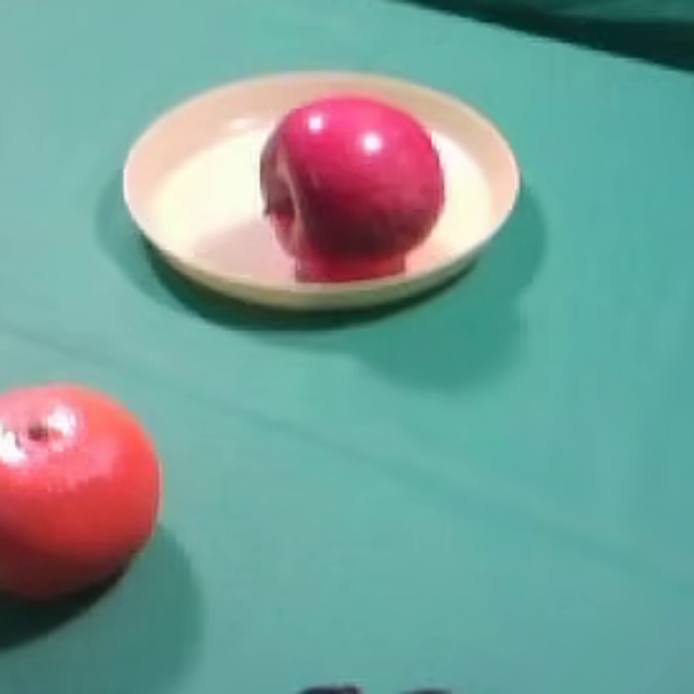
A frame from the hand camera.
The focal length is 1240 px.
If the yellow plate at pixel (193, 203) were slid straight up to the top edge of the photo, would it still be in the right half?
no
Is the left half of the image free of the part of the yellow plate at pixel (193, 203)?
no
